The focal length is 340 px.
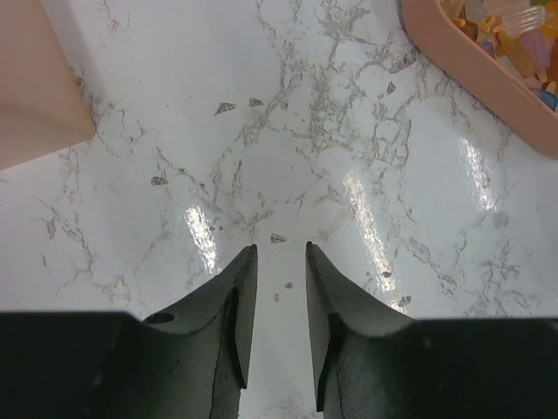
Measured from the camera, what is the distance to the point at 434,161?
0.788 ft

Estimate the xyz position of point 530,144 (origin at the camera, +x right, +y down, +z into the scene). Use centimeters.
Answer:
(18.0, -4.8, 24.8)

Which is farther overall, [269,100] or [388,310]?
[269,100]

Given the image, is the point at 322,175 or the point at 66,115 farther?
the point at 322,175

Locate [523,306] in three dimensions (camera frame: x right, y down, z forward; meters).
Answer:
(0.185, 0.074, 0.261)

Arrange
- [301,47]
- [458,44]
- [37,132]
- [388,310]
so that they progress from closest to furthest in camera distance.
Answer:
[388,310], [37,132], [458,44], [301,47]

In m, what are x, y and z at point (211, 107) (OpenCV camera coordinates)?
(-0.046, -0.066, 0.218)

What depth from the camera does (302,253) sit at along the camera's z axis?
0.771 feet

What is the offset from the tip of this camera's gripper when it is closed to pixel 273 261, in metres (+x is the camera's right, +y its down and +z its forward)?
(-0.006, 0.016, 0.084)

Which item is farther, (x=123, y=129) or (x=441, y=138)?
(x=441, y=138)

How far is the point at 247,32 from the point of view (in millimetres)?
216

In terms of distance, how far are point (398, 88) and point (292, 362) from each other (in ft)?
0.67

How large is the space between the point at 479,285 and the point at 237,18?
9.96 inches

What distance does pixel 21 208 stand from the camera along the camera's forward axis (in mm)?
210

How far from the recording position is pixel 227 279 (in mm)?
102

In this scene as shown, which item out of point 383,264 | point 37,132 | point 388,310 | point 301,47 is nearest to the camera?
point 388,310

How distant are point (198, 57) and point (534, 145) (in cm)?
23.9

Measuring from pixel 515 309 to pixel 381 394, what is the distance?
0.27 meters

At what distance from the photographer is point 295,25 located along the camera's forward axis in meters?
0.22

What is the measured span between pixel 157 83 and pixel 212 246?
0.11m

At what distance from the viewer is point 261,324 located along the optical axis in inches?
9.31

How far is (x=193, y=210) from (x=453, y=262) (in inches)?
7.45

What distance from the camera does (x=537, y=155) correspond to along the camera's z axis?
250 millimetres

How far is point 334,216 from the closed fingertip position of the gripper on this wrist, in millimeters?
94

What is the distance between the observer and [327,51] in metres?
0.22

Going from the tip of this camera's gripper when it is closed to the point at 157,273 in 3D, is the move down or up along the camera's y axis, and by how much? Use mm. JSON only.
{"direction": "down", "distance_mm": 23}

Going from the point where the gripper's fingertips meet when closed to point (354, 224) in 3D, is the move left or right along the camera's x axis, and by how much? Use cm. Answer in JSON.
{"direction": "right", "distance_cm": 5.0}
